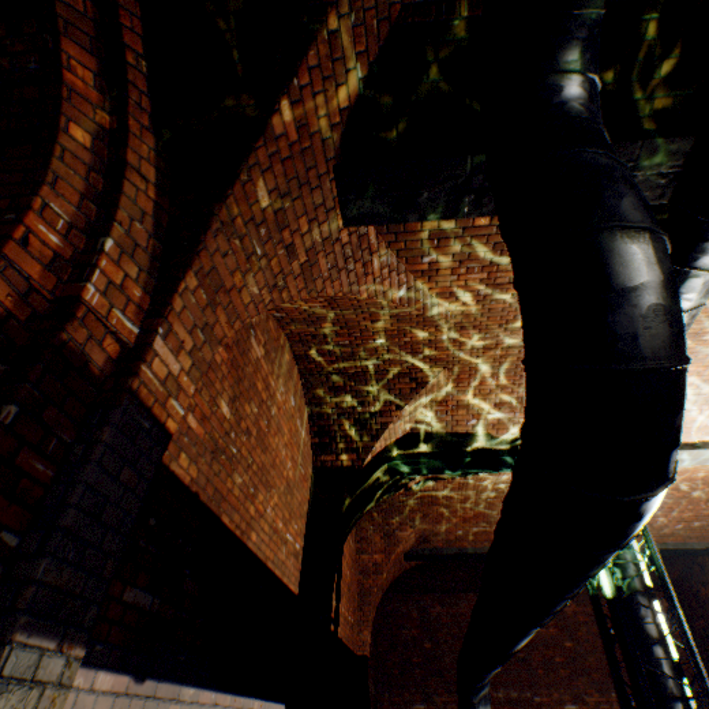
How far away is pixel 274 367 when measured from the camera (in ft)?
16.8

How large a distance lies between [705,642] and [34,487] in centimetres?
1678

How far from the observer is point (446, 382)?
20.3 ft

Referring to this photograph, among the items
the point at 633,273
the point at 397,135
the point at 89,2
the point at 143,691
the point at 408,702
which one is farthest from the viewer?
the point at 408,702

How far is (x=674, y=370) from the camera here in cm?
155

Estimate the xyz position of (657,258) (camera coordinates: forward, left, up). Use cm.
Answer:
(159, -116, 37)

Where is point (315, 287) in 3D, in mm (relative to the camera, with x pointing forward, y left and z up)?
(3930, 343, 613)

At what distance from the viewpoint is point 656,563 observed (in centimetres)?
541

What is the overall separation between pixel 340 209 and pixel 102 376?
224cm

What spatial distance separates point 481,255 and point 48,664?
4098mm

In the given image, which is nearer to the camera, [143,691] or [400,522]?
[143,691]

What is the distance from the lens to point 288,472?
5472 mm

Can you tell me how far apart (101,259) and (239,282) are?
1036 millimetres

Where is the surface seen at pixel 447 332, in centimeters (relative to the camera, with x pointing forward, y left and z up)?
(542, -118, 29)

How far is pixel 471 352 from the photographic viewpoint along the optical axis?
18.7 ft

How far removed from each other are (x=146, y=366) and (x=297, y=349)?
3505 millimetres

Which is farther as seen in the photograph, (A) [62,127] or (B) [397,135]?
(B) [397,135]

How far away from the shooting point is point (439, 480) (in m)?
8.56

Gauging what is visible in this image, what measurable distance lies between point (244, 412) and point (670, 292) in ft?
11.5

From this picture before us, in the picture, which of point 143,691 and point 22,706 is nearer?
point 22,706

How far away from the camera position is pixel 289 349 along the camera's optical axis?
578 centimetres

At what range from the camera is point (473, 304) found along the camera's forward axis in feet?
16.4

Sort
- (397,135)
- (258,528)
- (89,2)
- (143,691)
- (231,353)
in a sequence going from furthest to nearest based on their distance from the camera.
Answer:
(258,528) → (231,353) → (397,135) → (143,691) → (89,2)
